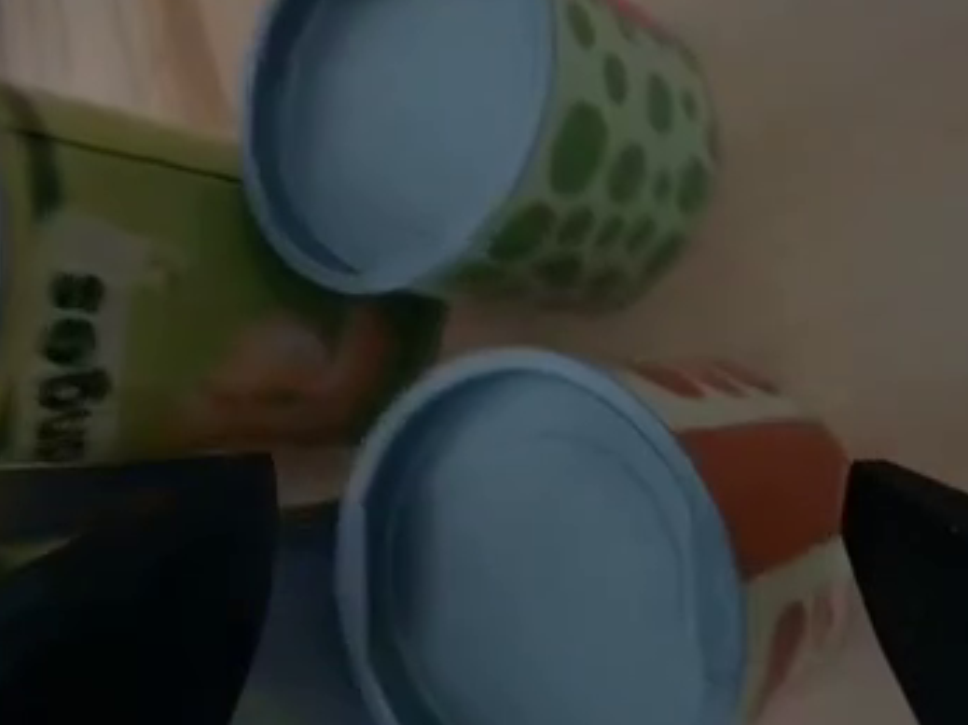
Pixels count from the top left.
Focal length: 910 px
- For this image, determine the depth of the red-labelled can seen at (538, 583). In inches, please. Tell me briefly.
- 5.0 in, roughly.
- up/down in my cam frame to face the red-labelled can seen at (538, 583)
Tell me briefly.
- Should be down.
- What lateral offset do the fingertips have to make up to be aligned with the red-labelled can seen at (538, 583)? In inches, please. Tell me briefly.
- Probably 0.2 in left.
